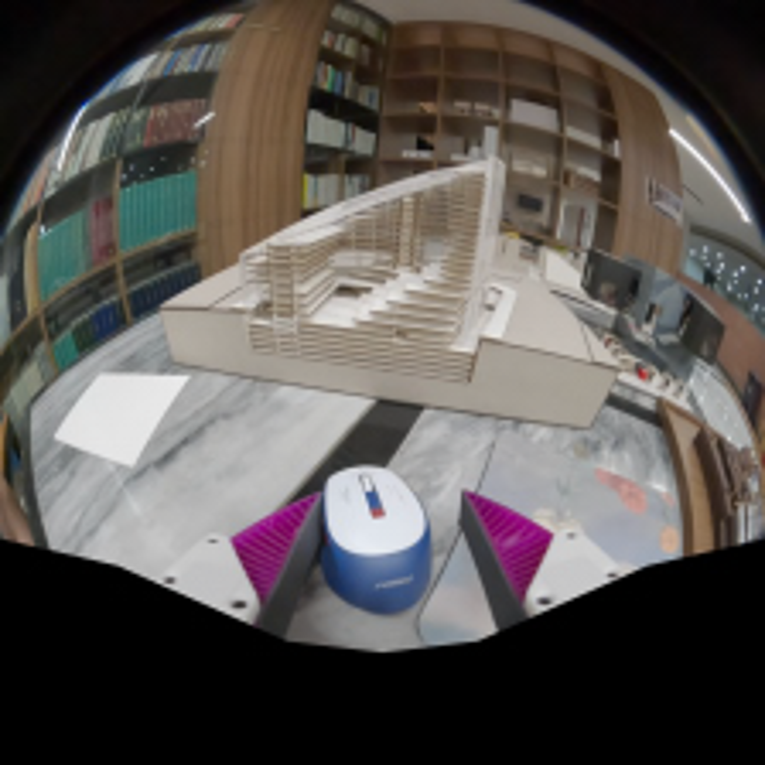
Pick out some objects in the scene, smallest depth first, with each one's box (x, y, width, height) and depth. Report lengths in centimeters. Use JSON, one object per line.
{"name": "blue and white computer mouse", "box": [321, 468, 109, 147], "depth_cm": 13.6}
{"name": "architectural building model", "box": [164, 157, 454, 270], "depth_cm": 27.2}
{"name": "computer monitor", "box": [581, 249, 61, 62], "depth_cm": 42.2}
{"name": "teal book", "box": [161, 174, 17, 62], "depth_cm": 91.8}

